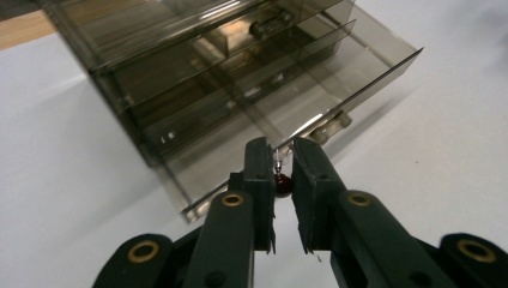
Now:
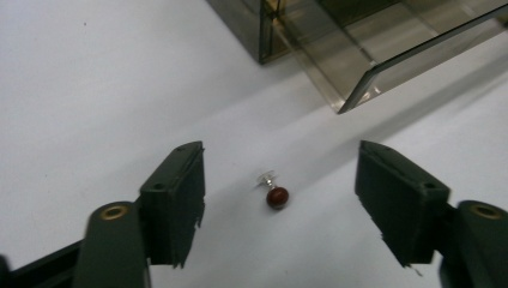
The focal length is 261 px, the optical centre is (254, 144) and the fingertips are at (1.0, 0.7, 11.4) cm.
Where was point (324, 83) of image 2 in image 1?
[177, 195]
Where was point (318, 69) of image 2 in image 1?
[173, 181]
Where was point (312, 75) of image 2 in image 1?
[168, 188]
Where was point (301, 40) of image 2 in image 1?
[161, 155]
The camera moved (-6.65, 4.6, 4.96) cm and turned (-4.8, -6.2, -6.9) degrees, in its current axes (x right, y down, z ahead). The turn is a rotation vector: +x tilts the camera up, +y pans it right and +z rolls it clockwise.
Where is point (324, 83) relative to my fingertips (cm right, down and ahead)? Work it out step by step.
Match in image 1: (177, 195)
Lens distortion: small
With the camera's turn undone = (177, 195) rotated by (4.8, 6.2, 6.9) degrees = (203, 164)
Disparity in x = 203 - 324 = -121 px
Pixels from centre = 203 - 254 = -51 px
Depth = (focal length · move right - pixels from centre · move ahead) / disparity = (261 · (-6.65) - (-51) · 4.96) / (-121) = (-1735.65 - (-252.96)) / (-121) = -1482.69 / (-121) = 12.3 cm
Right of the camera = (x - centre x) · depth / focal length = (324 - 254) · 12.3 / 261 = 3.3 cm
Down from the camera = (y - centre y) · depth / focal length = (83 - 144) · 12.3 / 261 = -2.9 cm
From the fingertips = (right, down, depth) - fingertips = (3.3, -2.9, 12.3) - (1.0, 0.7, 11.4) = (2.3, -3.6, 0.9) cm
Between the fingers? no
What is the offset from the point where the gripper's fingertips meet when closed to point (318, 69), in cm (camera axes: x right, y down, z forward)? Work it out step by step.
Match in image 1: (173, 181)
Lens distortion: small
With the camera's turn undone = (173, 181) rotated by (4.8, 6.2, 6.9) degrees = (201, 150)
Disparity in x = 201 - 318 = -117 px
Pixels from centre = 201 - 254 = -53 px
Depth = (focal length · move right - pixels from centre · move ahead) / disparity = (261 · (-6.65) - (-53) · 4.96) / (-117) = (-1735.65 - (-262.88)) / (-117) = -1472.77 / (-117) = 12.6 cm
Right of the camera = (x - centre x) · depth / focal length = (318 - 254) · 12.6 / 261 = 3.1 cm
Down from the camera = (y - centre y) · depth / focal length = (69 - 144) · 12.6 / 261 = -3.6 cm
From the fingertips = (right, down, depth) - fingertips = (3.1, -3.6, 12.6) - (1.0, 0.7, 11.4) = (2.1, -4.3, 1.2) cm
Between the fingers? no
